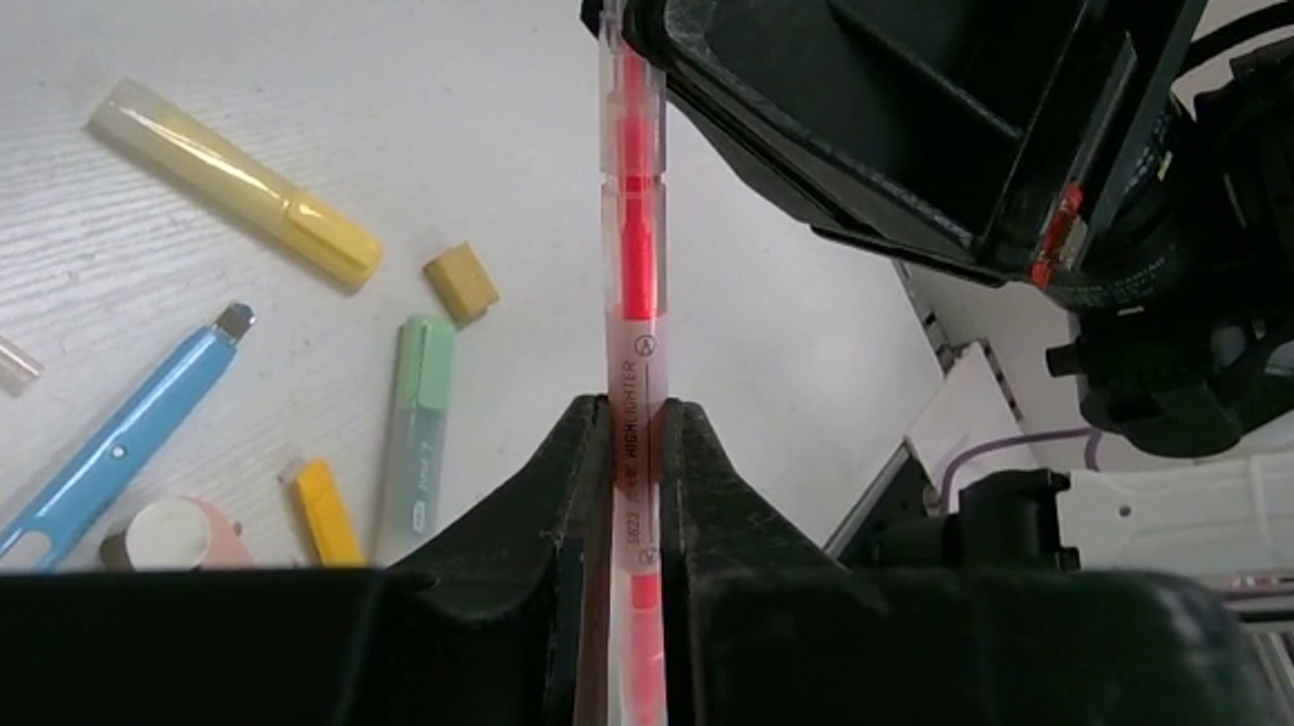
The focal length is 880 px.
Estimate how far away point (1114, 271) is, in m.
0.232
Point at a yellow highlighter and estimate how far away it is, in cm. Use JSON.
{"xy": [132, 117], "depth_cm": 33.2}
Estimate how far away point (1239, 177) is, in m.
0.219
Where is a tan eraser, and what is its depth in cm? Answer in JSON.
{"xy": [457, 273], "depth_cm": 41.3}
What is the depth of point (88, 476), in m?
0.285
